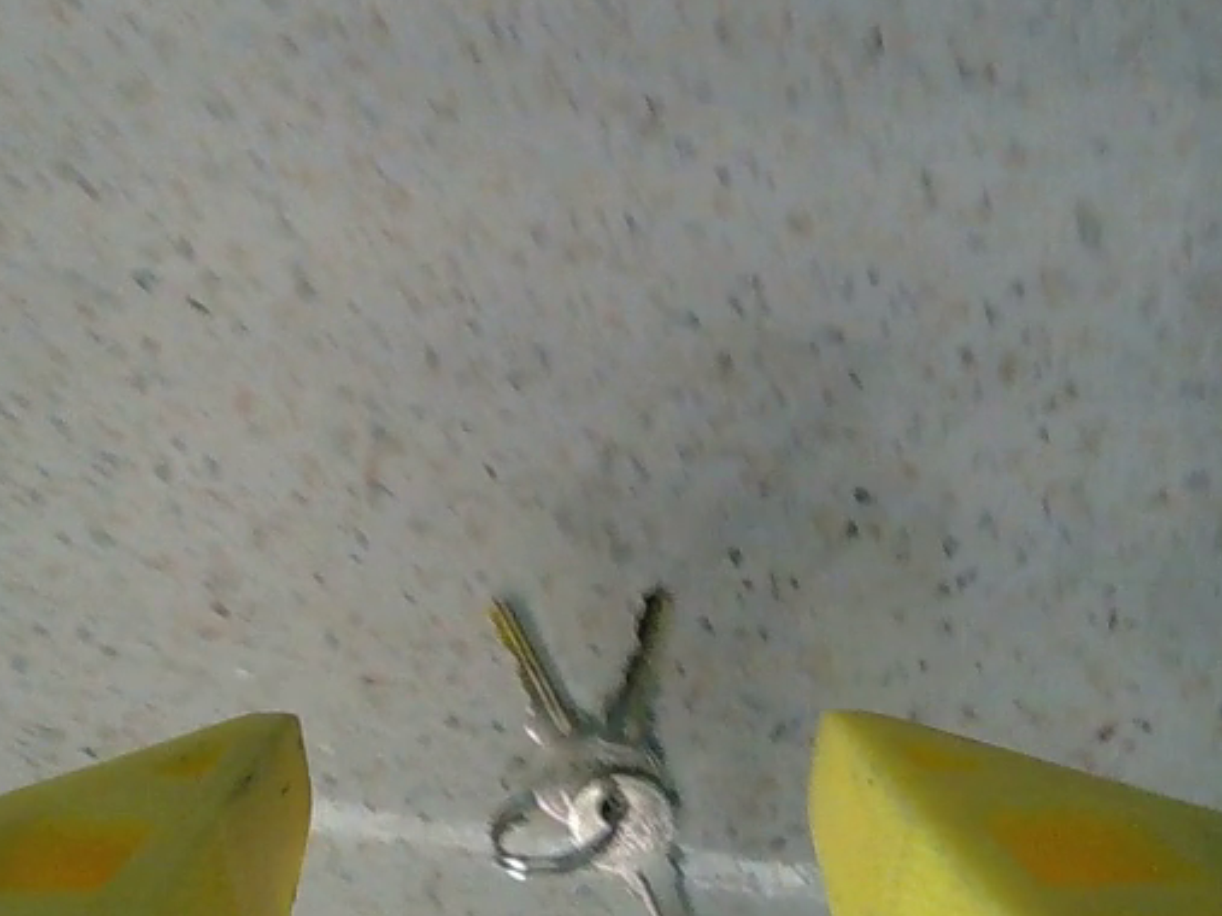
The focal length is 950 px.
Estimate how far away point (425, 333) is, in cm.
15.8
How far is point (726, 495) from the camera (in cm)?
14.7
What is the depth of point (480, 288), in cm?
15.5
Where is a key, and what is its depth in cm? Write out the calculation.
Location: (586, 774)
Edge pixels: (503, 803), (670, 779)
Apparent size = sqrt((670 - 503)**2 + (803 - 779)**2) = 169 px
Real size ~ 2.8 cm
Depth = focal length * real size / apparent size = 950 * 2.8 / 169 = 15.7 cm
